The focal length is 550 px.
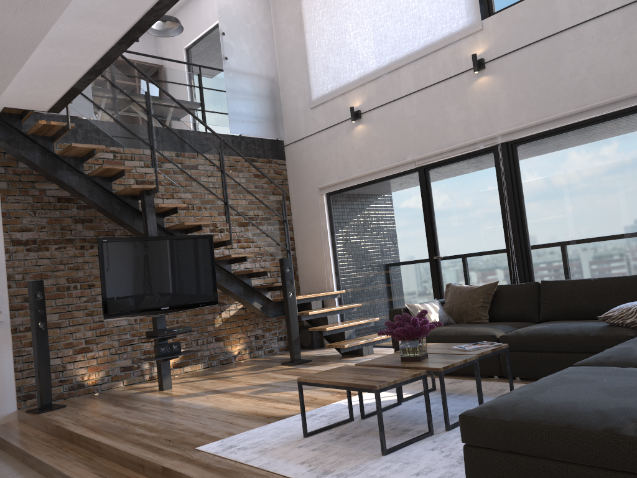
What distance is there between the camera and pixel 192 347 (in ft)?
21.6

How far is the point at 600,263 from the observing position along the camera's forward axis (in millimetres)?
4867

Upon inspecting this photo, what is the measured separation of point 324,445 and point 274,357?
13.1 ft

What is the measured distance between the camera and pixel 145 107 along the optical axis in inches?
216

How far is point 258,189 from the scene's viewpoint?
6303 millimetres

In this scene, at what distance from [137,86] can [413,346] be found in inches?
152

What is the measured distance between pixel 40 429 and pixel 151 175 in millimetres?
3015

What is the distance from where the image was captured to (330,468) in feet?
8.73

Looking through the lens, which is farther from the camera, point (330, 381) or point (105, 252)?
point (105, 252)

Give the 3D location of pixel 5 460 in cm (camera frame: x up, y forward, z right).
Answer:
(-165, 426, -242)

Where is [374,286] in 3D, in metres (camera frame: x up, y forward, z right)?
(-0.49, 6.84, 0.69)

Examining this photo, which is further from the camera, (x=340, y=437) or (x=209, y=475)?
(x=340, y=437)

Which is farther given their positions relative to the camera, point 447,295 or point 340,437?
point 447,295

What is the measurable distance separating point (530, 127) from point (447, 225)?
1359 mm

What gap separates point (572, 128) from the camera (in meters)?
4.98

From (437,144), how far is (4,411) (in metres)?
5.08

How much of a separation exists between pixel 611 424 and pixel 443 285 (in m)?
4.37

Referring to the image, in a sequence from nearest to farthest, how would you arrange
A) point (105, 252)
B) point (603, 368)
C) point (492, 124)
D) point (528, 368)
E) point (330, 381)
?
point (603, 368)
point (330, 381)
point (528, 368)
point (105, 252)
point (492, 124)

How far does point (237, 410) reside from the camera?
4.19 metres

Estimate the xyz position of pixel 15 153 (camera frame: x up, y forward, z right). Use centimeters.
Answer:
(87, 510, -281)

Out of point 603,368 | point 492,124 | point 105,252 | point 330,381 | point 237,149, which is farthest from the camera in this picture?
point 237,149

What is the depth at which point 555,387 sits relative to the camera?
223cm

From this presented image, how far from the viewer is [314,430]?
3303 millimetres
